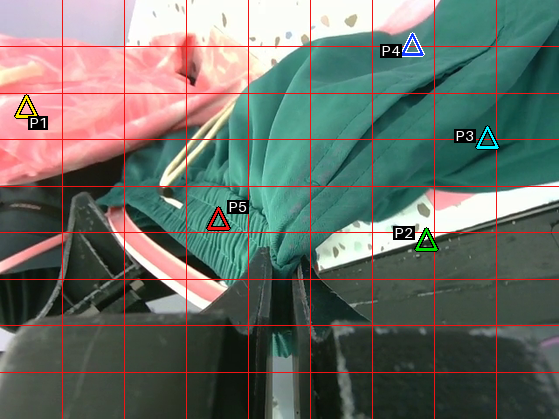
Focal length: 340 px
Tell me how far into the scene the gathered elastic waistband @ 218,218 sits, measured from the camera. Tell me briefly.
Depth: 212 millimetres.
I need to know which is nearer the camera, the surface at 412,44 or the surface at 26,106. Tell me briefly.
the surface at 412,44
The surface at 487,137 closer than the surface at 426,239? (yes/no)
yes
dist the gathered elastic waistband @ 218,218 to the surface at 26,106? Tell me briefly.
Close to 297 millimetres.
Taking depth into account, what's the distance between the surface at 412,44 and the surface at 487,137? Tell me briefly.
It comes to 96 millimetres.
